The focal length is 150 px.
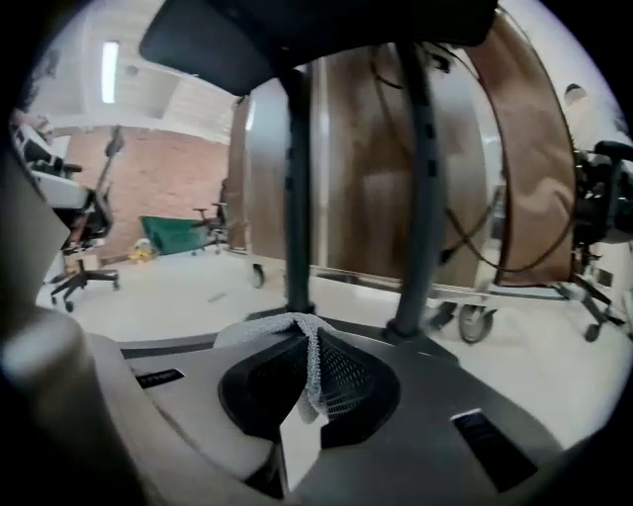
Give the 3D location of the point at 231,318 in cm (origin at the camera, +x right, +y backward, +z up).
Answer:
(-30.1, -46.3, -24.5)

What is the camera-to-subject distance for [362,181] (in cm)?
29.6

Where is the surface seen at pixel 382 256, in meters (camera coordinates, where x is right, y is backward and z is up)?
(0.140, -0.301, -0.014)

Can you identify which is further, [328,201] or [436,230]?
[328,201]

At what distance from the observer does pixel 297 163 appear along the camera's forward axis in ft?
0.691

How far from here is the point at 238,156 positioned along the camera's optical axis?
0.629 m

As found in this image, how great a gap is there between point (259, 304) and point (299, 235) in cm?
45.7

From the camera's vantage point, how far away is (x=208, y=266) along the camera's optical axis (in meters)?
1.161

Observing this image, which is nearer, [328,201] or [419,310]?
[419,310]

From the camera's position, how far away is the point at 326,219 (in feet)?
1.185

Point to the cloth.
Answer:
[314,364]

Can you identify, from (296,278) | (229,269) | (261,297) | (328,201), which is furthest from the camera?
(229,269)

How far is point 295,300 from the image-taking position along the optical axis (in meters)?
0.263

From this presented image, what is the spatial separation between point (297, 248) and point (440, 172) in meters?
0.226

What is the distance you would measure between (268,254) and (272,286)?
0.886ft

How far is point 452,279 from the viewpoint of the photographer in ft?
0.734

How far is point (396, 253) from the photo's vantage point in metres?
0.285

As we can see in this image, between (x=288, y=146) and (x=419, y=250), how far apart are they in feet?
0.817
